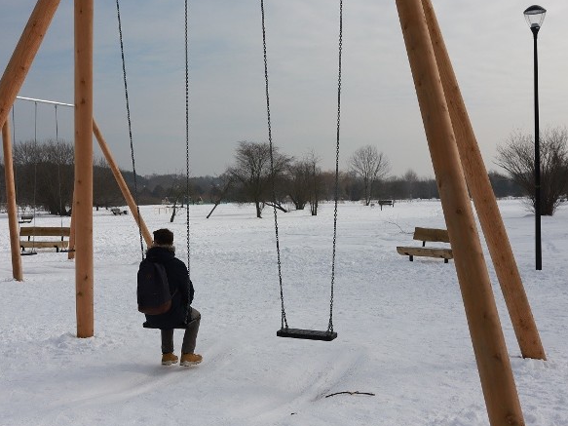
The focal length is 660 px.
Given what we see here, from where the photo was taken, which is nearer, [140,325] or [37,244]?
[140,325]

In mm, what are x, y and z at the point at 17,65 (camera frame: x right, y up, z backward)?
(-2289, 1261, -5563)

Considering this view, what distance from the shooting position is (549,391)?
5205mm

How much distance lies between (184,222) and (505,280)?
3516cm

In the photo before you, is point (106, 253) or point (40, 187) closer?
point (106, 253)

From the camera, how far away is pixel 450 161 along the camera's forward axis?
4.32 m

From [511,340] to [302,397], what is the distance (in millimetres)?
2836

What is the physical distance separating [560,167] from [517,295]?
31.9 meters

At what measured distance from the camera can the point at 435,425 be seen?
4402mm

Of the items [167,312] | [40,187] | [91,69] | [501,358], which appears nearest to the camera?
[501,358]

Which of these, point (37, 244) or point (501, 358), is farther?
point (37, 244)

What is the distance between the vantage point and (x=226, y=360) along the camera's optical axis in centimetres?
628

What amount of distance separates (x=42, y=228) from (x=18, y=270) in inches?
311

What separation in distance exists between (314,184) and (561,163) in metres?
20.2

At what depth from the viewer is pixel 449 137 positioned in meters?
4.35

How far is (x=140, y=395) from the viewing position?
516 cm

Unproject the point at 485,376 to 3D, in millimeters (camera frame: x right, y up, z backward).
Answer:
(1227, -997, -4108)

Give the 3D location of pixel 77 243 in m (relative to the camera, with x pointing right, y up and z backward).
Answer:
(-2.23, -0.33, -7.06)

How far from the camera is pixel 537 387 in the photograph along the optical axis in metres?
5.31

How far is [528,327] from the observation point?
608cm

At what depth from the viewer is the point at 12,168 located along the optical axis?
40.9 feet

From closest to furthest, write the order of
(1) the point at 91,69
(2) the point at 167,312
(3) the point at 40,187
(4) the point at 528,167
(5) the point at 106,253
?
(2) the point at 167,312
(1) the point at 91,69
(5) the point at 106,253
(4) the point at 528,167
(3) the point at 40,187

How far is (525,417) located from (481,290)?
1100mm
